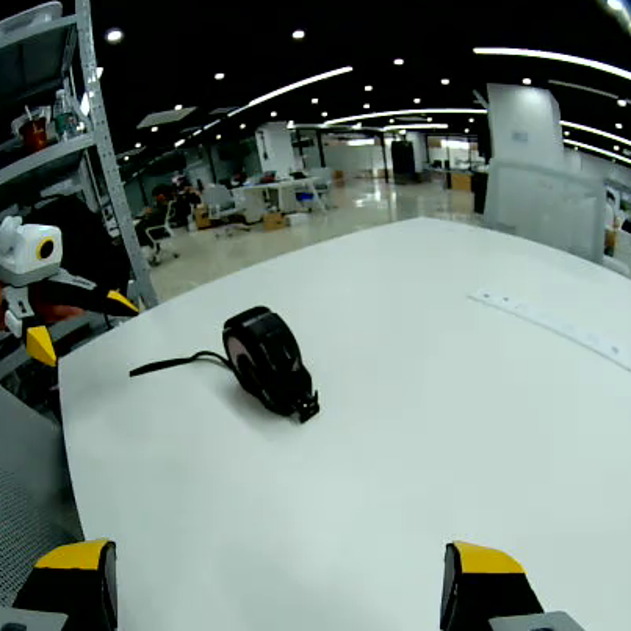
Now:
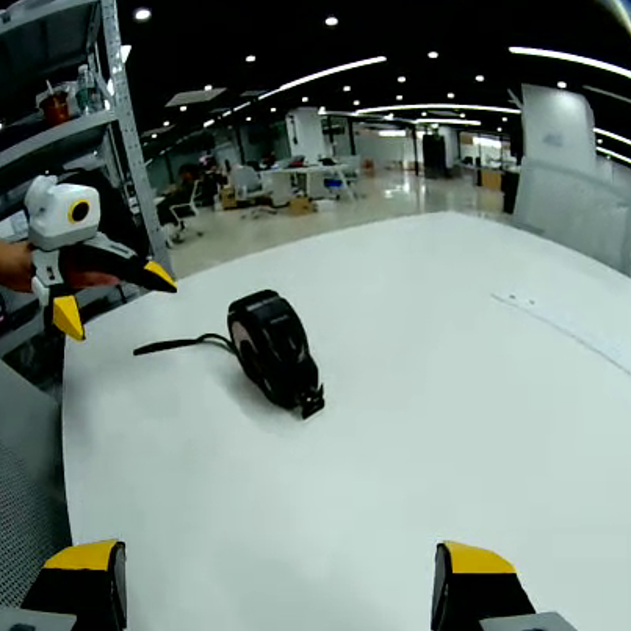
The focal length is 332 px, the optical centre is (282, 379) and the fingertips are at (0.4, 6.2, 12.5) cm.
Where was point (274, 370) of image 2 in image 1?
[271, 381]
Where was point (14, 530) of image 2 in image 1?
[27, 552]
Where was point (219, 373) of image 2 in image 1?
[216, 387]
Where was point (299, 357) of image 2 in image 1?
[293, 367]
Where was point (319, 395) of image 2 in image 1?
[314, 401]
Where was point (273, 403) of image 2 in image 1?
[270, 411]
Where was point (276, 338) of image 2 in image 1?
[272, 351]
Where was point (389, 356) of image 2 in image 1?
[376, 361]
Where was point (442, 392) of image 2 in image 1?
[428, 390]
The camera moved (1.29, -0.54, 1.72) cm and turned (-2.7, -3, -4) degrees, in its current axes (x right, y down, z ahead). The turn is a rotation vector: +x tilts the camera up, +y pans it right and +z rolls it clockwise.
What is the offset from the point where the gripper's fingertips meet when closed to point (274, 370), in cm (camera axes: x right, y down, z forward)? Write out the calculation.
Match in image 1: (271, 381)
Lens distortion: small
With the camera's turn undone = (271, 381) rotated by (2.7, 3, 4) degrees = (289, 365)
Disparity in x = 289 - 274 = 15 px
Pixels from centre = 289 - 282 = 7 px
Depth = (focal length * move right - pixels from centre * move ahead) / disparity = (332 * 1.29 - 7 * 1.72) / 15 = (428.28 - 12.04) / 15 = 416.24 / 15 = 27.7 cm
Right of the camera = (x - centre x) * depth / focal length = (274 - 282) * 27.7 / 332 = -0.7 cm
Down from the camera = (y - centre y) * depth / focal length = (370 - 379) * 27.7 / 332 = -0.8 cm
Offset = (right, down, depth) - fingertips = (-0.7, -0.8, 27.7) - (0.4, 6.2, 12.5) = (-1.1, -7.0, 15.2) cm
Would the fingertips close on that exact spot? no
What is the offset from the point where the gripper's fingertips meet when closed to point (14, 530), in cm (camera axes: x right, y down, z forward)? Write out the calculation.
Match in image 1: (27, 552)
Lens distortion: too large to triangulate
Depth ~ 18.3 cm
Right of the camera ~ -21.7 cm
Down from the camera ~ 12.2 cm
Offset = (right, down, depth) - fingertips = (-21.7, 12.2, 18.3) - (0.4, 6.2, 12.5) = (-22.1, 6.0, 5.8) cm
Would the fingertips close on that exact spot? no
